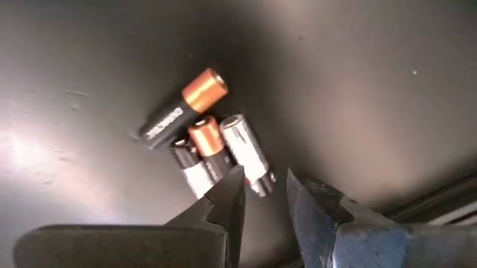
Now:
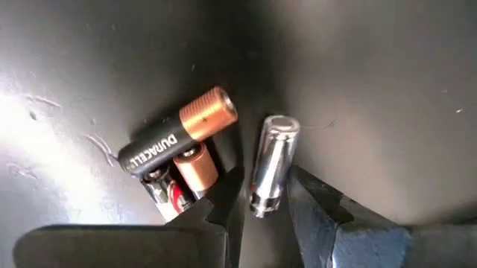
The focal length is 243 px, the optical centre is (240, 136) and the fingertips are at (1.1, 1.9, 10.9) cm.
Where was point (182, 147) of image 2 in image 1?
[190, 117]
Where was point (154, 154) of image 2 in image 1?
[166, 125]
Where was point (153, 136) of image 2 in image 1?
[164, 112]
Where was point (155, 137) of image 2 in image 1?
[165, 112]
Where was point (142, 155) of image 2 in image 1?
[156, 127]
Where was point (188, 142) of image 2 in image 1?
[192, 113]
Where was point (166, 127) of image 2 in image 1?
[173, 103]
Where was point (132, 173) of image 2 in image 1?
[150, 145]
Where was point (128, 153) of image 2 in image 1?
[145, 128]
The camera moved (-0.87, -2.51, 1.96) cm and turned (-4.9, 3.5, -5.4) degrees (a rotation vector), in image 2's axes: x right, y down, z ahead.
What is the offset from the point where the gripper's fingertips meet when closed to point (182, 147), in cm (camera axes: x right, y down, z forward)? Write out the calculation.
Same point in image 1: (190, 117)
Lens distortion: small
With the camera's turn undone = (190, 117) rotated by (4.9, -3.5, 5.4) degrees = (177, 90)
Disparity in y = 90 - 147 = -57 px
Pixels from centre = 90 - 136 = -46 px
Depth = (focal length * move down - pixels from centre * move ahead) / disparity = (243 * (-2.51) - (-46) * 1.96) / (-57) = (-609.93 - (-90.16)) / (-57) = -519.77 / (-57) = 9.1 cm
Right of the camera = (x - centre x) * depth / focal length = (182 - 240) * 9.1 / 243 = -2.2 cm
Down from the camera = (y - centre y) * depth / focal length = (147 - 136) * 9.1 / 243 = 0.4 cm
Offset = (right, down, depth) - fingertips = (-2.2, 0.4, 9.1) - (1.1, 1.9, 10.9) = (-3.3, -1.5, -1.8) cm
Between the fingers? no
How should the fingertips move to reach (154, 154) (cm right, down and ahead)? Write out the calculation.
Same point in image 1: (166, 125)
Lens distortion: small
With the camera's turn undone = (166, 125) rotated by (4.9, -3.5, 5.4) degrees = (151, 96)
Disparity in y = 96 - 154 = -58 px
Pixels from centre = 96 - 136 = -40 px
Depth = (focal length * move down - pixels from centre * move ahead) / disparity = (243 * (-2.51) - (-40) * 1.96) / (-58) = (-609.93 - (-78.4)) / (-58) = -531.53 / (-58) = 9.2 cm
Right of the camera = (x - centre x) * depth / focal length = (154 - 240) * 9.2 / 243 = -3.3 cm
Down from the camera = (y - centre y) * depth / focal length = (154 - 136) * 9.2 / 243 = 0.7 cm
Offset = (right, down, depth) - fingertips = (-3.3, 0.7, 9.2) - (1.1, 1.9, 10.9) = (-4.4, -1.2, -1.7) cm
Between the fingers? maybe
